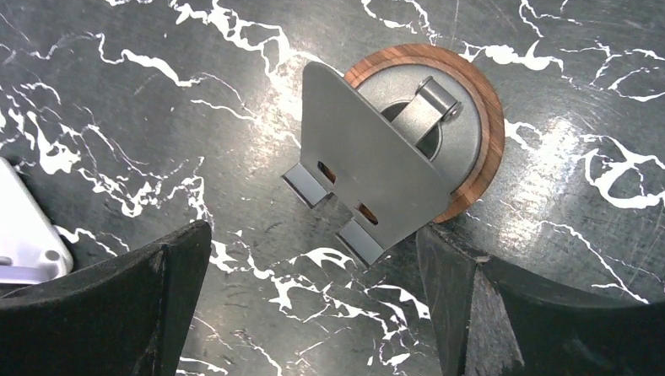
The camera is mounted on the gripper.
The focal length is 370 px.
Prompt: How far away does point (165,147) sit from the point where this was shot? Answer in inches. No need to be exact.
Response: roughly 9 inches

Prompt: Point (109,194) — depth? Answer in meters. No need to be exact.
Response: roughly 0.26 meters

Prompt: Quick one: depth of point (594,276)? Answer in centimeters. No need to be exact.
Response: roughly 18 centimeters

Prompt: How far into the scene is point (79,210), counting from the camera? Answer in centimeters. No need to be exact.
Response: roughly 27 centimeters

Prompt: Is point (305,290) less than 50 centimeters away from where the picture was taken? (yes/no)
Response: yes

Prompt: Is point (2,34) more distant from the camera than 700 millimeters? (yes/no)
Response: no

